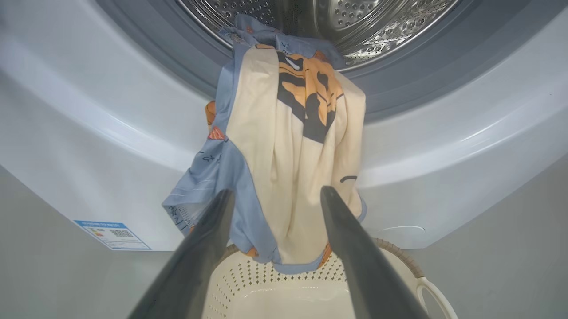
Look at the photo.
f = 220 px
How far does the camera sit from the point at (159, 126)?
0.181 m
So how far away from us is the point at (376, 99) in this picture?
0.181 m
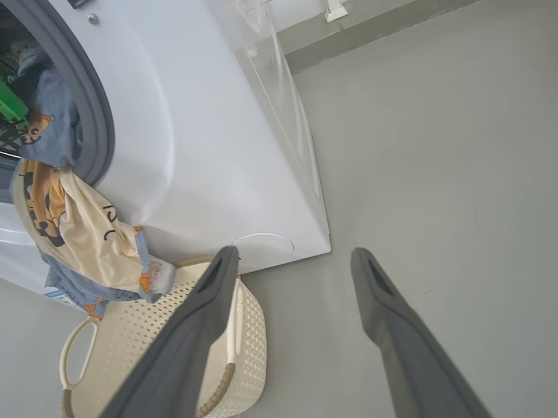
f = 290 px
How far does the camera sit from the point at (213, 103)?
0.270 m
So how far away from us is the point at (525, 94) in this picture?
0.540 m
